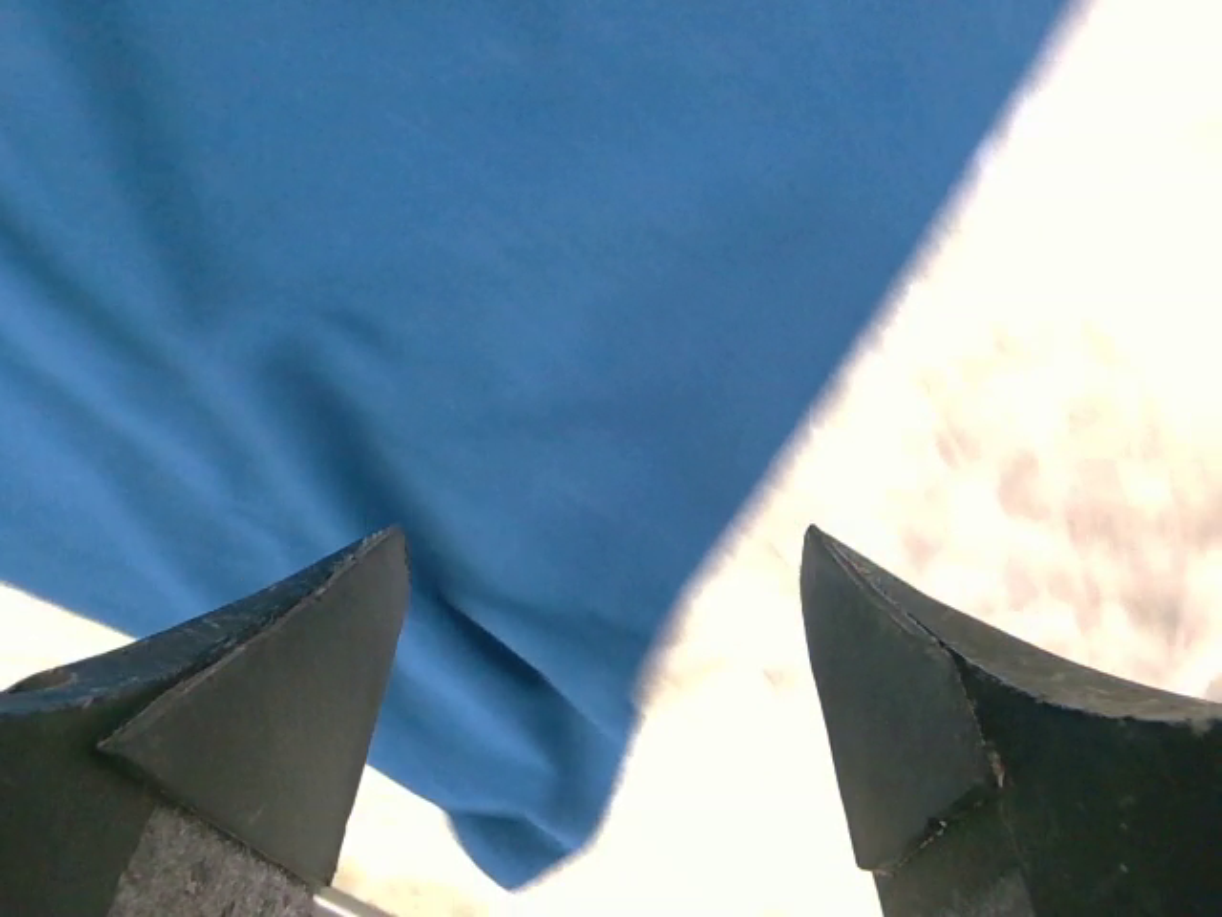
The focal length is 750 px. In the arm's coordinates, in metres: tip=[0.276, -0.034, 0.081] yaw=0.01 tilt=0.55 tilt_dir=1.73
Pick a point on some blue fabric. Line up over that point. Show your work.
Blue fabric: pixel (503, 277)
Where the gripper would land: (634, 436)
Offset right in the image ≈ -0.037 m
Offset up in the image ≈ 0.044 m
Image right, in the arm's axes = (cos(yaw), sin(yaw)) = (cos(0.01), sin(0.01)) = (1.000, 0.010)
Image up, in the arm's axes = (-sin(yaw), cos(yaw)) = (-0.010, 1.000)
Move = offset right × image right + offset up × image up = -0.037 × (1.000, 0.010) + 0.044 × (-0.010, 1.000) = (-0.037, 0.044) m
New position = tip + move = (0.276, -0.034) + (-0.037, 0.044) = (0.239, 0.010) m
Distance to move = √((-0.037)² + 0.044²) = 0.057 m
Lined up before the move (within 0.02 m)? 0.057 ≥ 0.02, so no
